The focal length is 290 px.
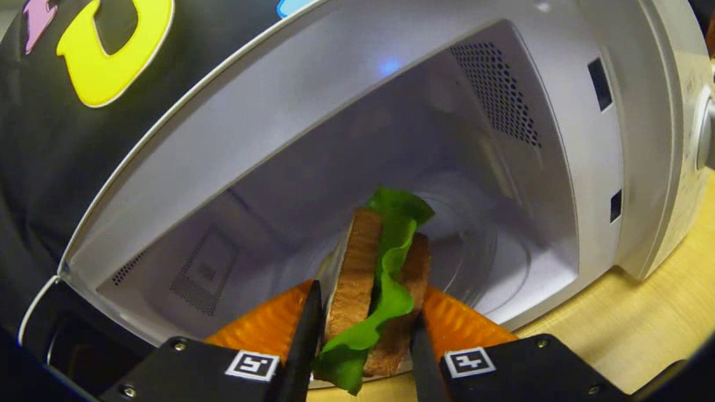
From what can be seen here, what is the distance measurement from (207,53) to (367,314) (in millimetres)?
436

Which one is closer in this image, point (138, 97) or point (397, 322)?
point (397, 322)

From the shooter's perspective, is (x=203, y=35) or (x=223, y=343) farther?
(x=203, y=35)

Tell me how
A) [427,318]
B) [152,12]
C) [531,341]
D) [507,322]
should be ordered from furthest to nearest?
[152,12]
[507,322]
[427,318]
[531,341]

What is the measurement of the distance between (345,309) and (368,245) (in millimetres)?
32

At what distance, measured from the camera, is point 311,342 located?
0.096m

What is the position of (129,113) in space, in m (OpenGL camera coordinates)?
(-0.389, 0.151, -0.339)

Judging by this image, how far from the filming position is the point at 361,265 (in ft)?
0.368

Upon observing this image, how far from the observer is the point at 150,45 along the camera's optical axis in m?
0.286

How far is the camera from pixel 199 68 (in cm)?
33.3

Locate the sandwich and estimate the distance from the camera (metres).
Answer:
(380, 282), 0.110 metres

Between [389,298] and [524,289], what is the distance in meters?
0.113

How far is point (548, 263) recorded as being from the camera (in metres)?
0.152

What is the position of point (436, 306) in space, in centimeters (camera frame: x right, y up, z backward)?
(3.4, -5.3, -11.3)

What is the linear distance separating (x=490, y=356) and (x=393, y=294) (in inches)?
1.88

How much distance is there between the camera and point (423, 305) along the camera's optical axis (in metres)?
0.114

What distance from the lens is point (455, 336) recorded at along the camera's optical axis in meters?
0.088

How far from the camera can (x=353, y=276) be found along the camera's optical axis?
11.0 centimetres

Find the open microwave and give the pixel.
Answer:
(410, 107)
